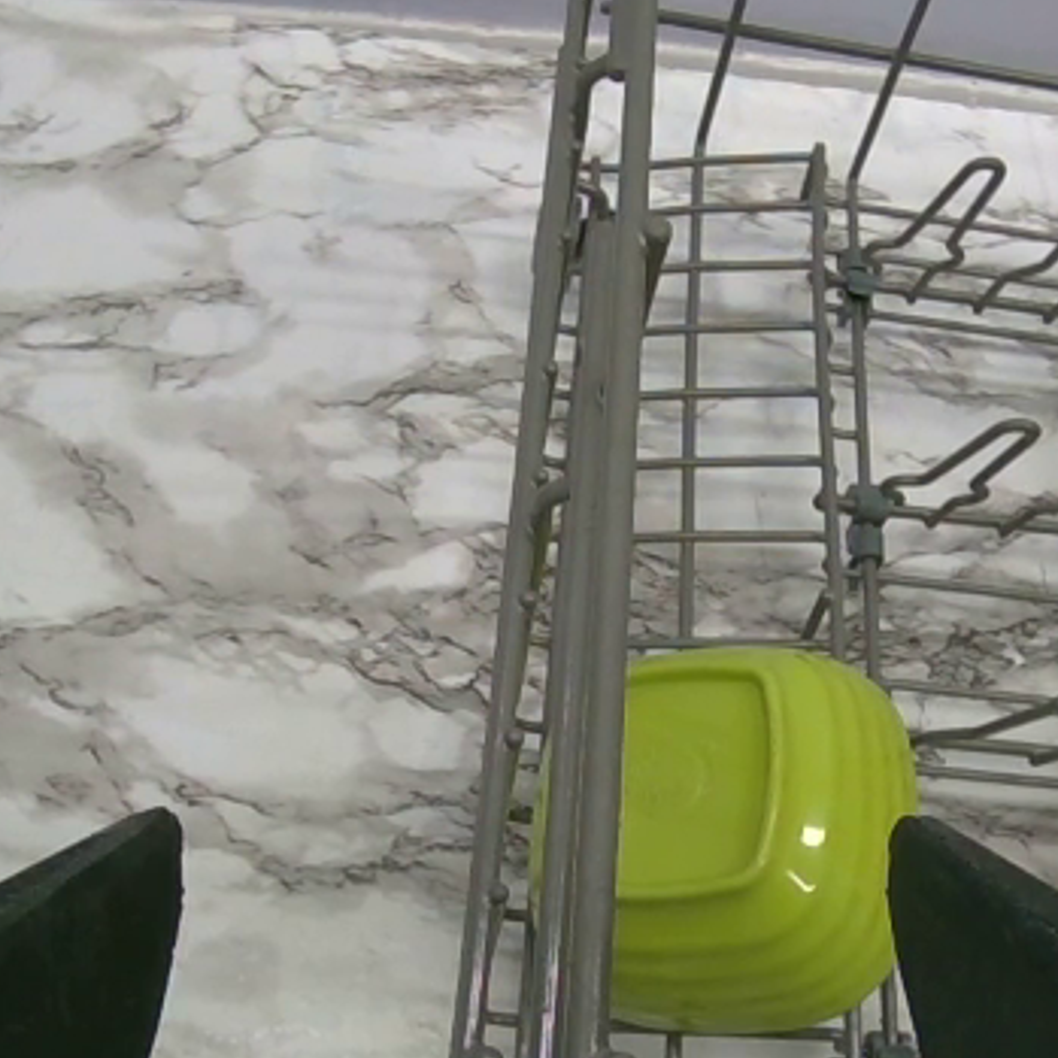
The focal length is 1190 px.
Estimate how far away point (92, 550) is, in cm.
40.8
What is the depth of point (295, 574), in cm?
41.3
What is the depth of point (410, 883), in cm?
37.0
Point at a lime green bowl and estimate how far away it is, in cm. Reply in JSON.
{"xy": [768, 756], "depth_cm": 27.4}
